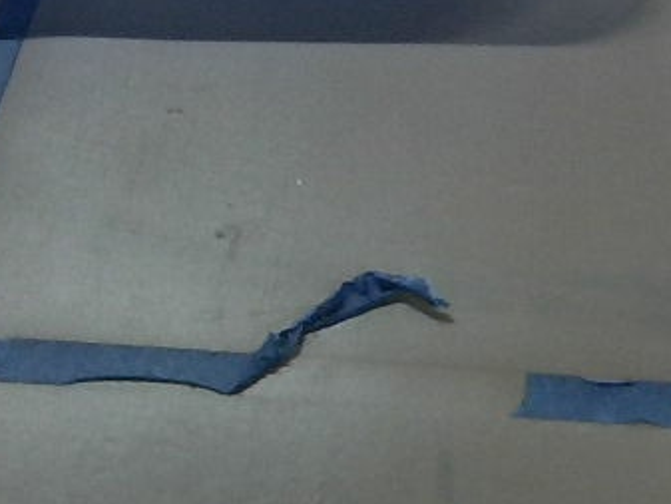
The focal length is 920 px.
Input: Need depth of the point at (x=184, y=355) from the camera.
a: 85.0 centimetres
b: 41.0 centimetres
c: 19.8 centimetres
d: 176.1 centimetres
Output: c
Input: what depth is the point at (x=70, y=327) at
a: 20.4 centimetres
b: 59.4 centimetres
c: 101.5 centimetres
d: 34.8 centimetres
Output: a
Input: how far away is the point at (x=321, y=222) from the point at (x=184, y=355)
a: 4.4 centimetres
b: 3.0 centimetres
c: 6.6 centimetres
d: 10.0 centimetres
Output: a
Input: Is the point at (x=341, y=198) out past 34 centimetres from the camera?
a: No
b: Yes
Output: a
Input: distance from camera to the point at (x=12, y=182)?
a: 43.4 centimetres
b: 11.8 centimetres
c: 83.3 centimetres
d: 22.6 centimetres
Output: d
